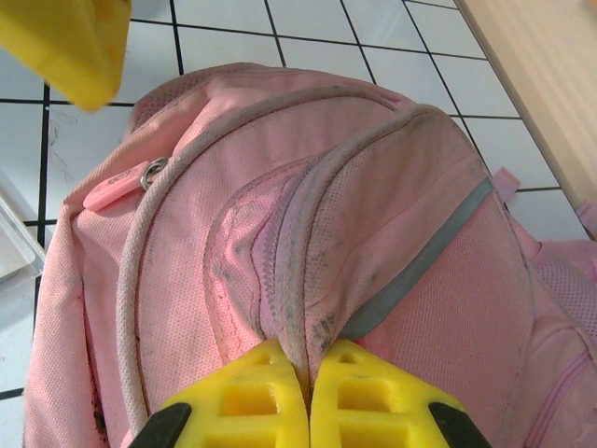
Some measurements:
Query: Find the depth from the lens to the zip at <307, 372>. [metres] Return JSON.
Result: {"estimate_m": 0.075}
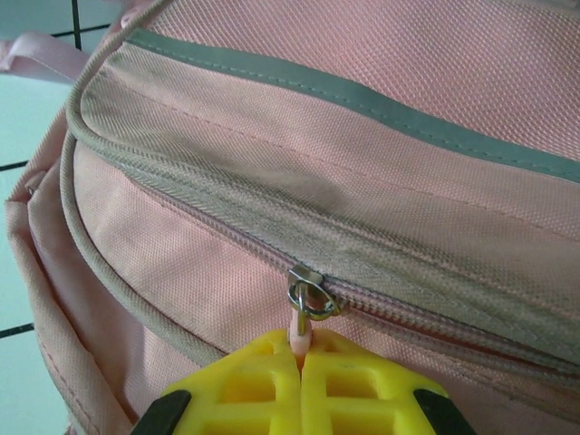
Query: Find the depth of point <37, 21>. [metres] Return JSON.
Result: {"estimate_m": 0.256}
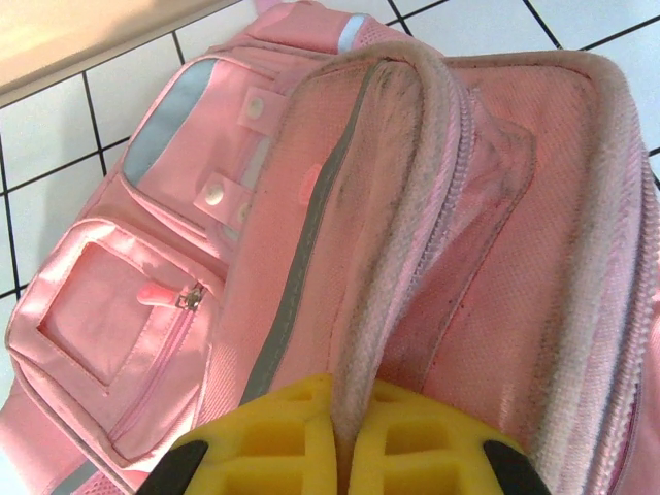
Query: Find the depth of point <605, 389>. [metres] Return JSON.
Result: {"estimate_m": 0.079}
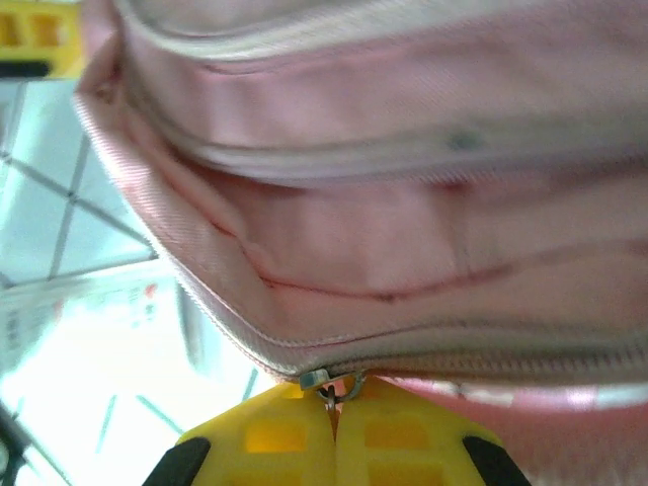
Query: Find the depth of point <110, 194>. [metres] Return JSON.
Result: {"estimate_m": 0.282}
